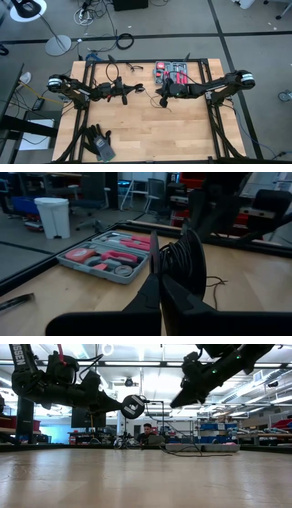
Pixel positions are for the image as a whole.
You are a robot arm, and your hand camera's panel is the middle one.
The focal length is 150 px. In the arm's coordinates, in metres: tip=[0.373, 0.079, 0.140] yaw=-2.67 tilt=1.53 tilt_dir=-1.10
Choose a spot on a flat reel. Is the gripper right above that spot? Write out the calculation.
Flat reel: pixel (185, 260)
Where the gripper would land: (160, 280)
Offset right in the image ~ 0.022 m
Offset up in the image ~ 0.020 m
Image right, in the arm's axes = (cos(yaw), sin(yaw)) = (cos(-2.67), sin(-2.67)) = (-0.891, -0.454)
Image up, in the arm's axes = (-sin(yaw), cos(yaw)) = (0.454, -0.891)
Move = offset right * image right + offset up * image up = 0.022 * (-0.891, -0.454) + 0.020 * (0.454, -0.891) = (-0.011, -0.028) m
Target = tip + move = (0.373, 0.079) + (-0.011, -0.028) = (0.362, 0.051) m
Distance to move = sqrt((-0.011)**2 + (-0.028)**2) = 0.030 m
Lined up (within 0.02 m)? 0.030 >= 0.02, so no
